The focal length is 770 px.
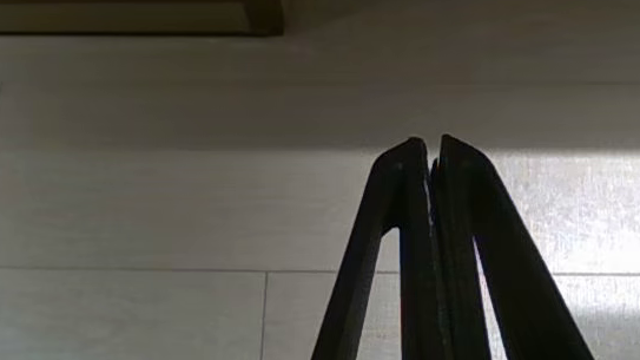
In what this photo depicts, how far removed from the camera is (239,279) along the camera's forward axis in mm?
703

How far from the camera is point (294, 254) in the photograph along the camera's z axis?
0.708 meters

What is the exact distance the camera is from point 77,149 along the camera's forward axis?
2.513 feet

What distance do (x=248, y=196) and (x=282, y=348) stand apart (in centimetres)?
14.8

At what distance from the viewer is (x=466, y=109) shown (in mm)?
745

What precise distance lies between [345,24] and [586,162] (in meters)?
0.277

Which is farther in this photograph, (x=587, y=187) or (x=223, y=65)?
(x=223, y=65)

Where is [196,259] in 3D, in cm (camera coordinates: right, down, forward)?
(-11.2, 7.2, 71.5)

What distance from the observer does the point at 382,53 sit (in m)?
0.776

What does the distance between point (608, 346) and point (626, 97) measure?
0.805 ft

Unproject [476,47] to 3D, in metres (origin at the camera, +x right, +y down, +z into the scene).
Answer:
(0.160, -0.133, 0.769)

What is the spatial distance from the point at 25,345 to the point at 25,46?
12.16 inches

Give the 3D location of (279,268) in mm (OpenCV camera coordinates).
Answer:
(-34, 80, 704)

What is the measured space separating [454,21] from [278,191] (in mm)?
251

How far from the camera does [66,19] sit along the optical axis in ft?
2.570

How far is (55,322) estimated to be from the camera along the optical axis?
704 mm

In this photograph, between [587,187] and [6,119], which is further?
[6,119]

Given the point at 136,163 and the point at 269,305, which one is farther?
the point at 136,163

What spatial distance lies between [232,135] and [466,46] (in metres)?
0.249

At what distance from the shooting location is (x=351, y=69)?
2.533ft

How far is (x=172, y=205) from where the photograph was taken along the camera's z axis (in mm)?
736
